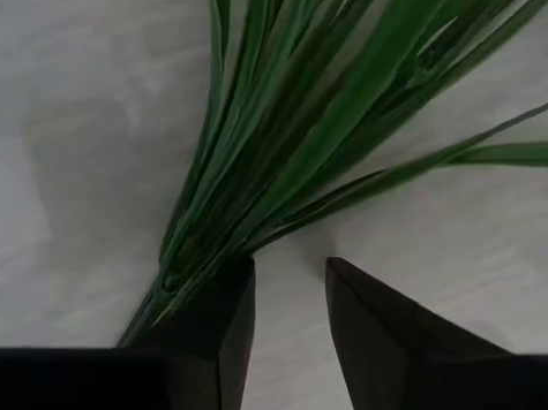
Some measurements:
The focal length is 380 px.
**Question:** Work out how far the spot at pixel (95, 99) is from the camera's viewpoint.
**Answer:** 0.082 m

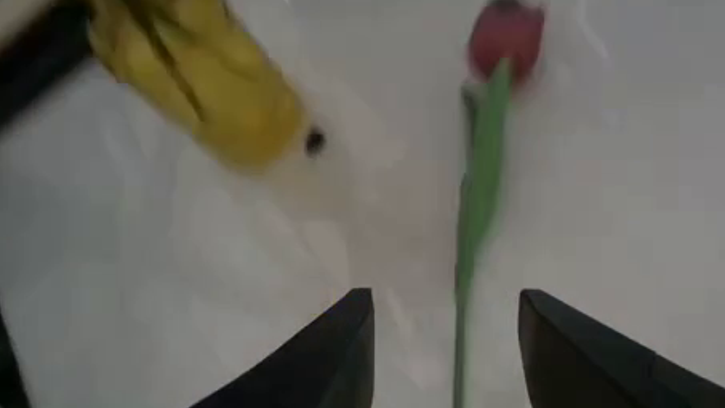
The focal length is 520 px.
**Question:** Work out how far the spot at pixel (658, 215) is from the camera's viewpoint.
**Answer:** 0.219 m

